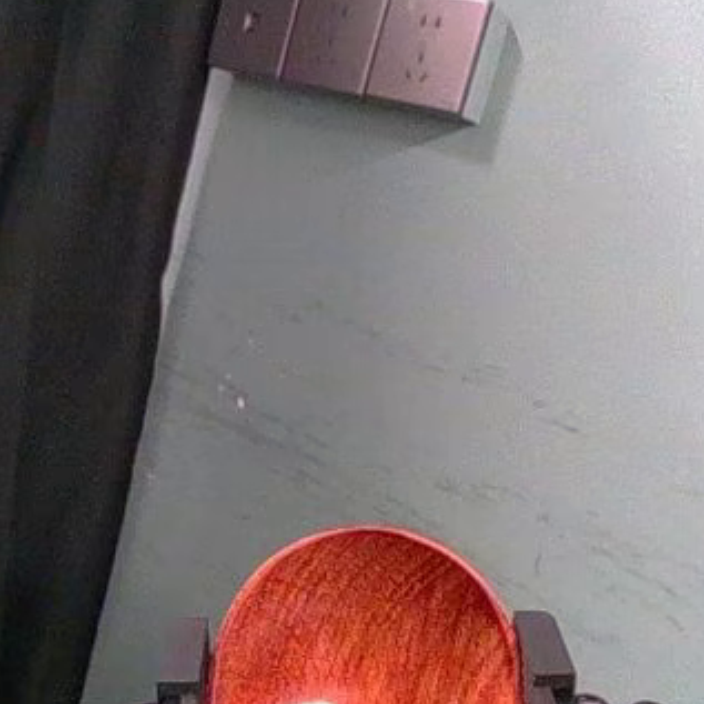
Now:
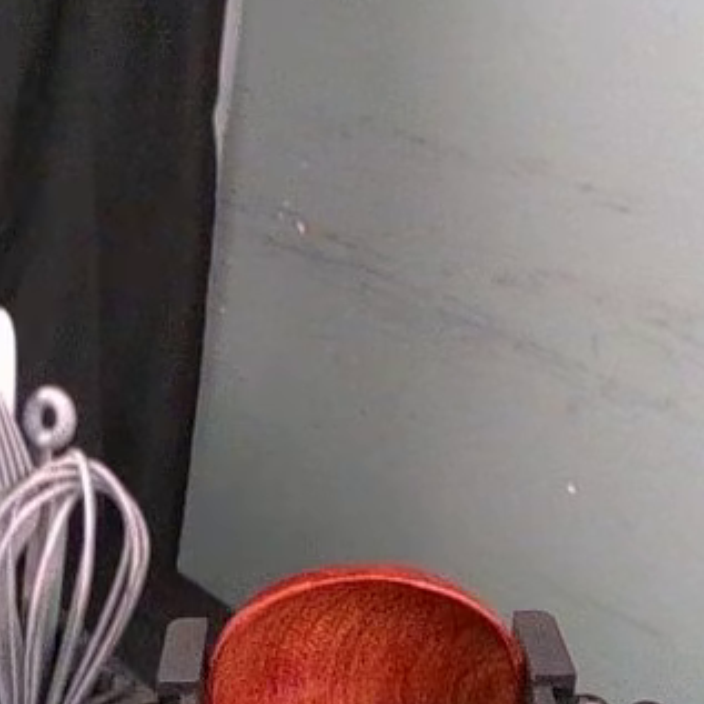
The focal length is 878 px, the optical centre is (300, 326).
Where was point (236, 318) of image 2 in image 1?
[162, 488]
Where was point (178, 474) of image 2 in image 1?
[82, 652]
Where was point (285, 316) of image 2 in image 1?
[214, 493]
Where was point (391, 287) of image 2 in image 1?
[329, 478]
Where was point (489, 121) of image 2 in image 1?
[444, 322]
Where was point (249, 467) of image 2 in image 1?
[158, 651]
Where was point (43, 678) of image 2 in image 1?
out of view
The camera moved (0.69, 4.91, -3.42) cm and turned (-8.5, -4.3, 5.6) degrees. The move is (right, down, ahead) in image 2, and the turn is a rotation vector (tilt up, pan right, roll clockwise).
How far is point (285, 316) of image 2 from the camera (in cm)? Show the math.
Match in image 1: (214, 493)
Lens distortion: small
Without the rotation = (214, 493) rotated by (8.5, 4.3, -5.6) degrees = (291, 365)
Parallax in y = 365 - 316 = 49 px
Pixels from centre = 365 - 326 = 39 px
Depth = (focal length * move down - pixels from centre * move ahead) / parallax = (878 * 4.91 - 39 * (-3.42)) / 49 = (4310.98 - (-133.38)) / 49 = 4444.36 / 49 = 90.7 cm
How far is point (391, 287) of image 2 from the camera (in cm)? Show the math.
Match in image 1: (329, 478)
Lens distortion: small
Without the rotation = (329, 478) rotated by (8.5, 4.3, -5.6) degrees = (403, 340)
Parallax in y = 340 - 287 = 53 px
Pixels from centre = 340 - 326 = 14 px
Depth = (focal length * move down - pixels from centre * move ahead) / parallax = (878 * 4.91 - 14 * (-3.42)) / 53 = (4310.98 - (-47.88)) / 53 = 4358.86 / 53 = 82.2 cm
